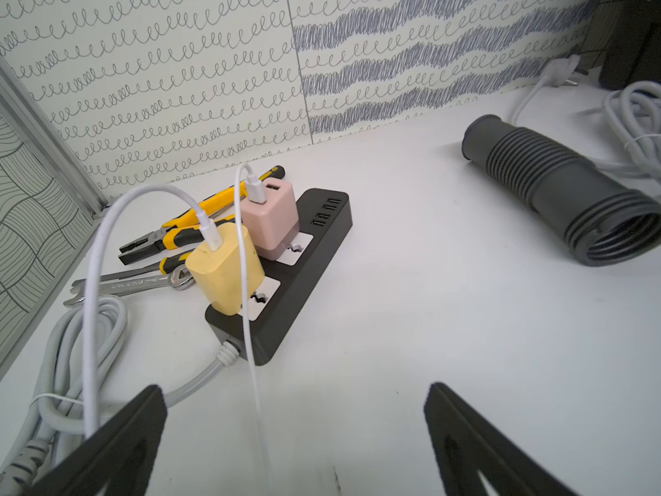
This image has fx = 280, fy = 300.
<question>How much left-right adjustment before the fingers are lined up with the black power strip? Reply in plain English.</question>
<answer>26 mm right.</answer>
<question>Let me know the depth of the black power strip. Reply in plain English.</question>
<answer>259 mm from the camera.</answer>
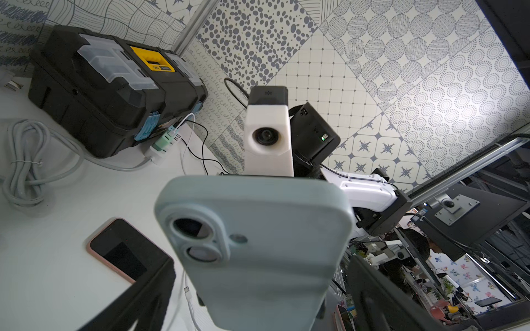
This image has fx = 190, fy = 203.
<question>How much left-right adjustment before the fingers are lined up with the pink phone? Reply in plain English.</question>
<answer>267 mm left.</answer>
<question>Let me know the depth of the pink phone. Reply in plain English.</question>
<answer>347 mm from the camera.</answer>
